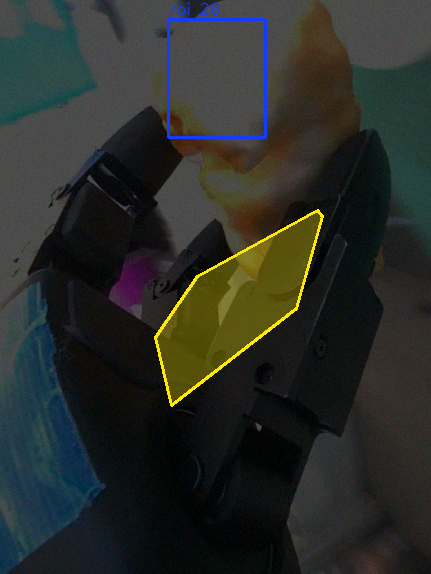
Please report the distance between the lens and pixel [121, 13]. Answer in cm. Close to 90.9 cm.
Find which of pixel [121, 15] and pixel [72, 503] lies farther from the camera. I'd go with pixel [121, 15].
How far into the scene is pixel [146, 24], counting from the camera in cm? 91.1 cm.
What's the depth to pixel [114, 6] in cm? It's roughly 90.5 cm from the lens.
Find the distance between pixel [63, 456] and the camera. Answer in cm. Pixel [63, 456] sits about 5.2 cm away.
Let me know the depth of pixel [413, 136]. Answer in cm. Maybe 33.7 cm.
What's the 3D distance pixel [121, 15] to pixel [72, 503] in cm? Roughly 115.9 cm in a straight line.
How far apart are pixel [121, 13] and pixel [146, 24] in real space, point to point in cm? Around 7.0 cm.
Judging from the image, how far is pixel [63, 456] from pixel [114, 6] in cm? My estimate is 116.6 cm.
